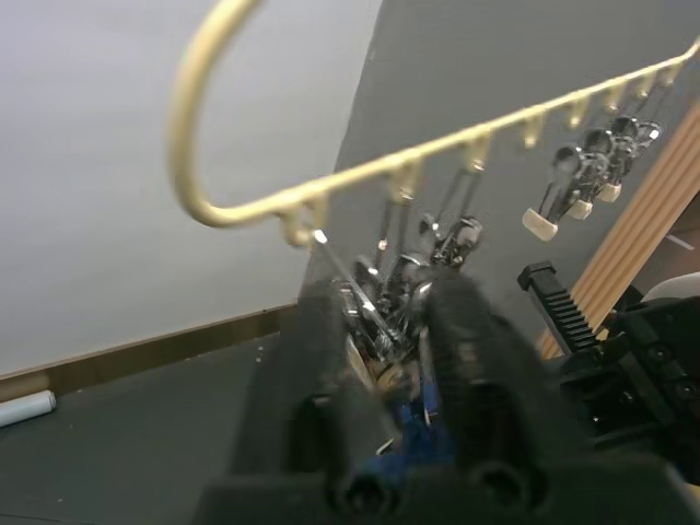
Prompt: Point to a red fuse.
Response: can't see any red fuse

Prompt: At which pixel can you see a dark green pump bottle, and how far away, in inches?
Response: not in this picture

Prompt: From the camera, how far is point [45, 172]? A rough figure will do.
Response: about 26 inches

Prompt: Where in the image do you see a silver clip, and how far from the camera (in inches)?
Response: [385, 328], 4 inches

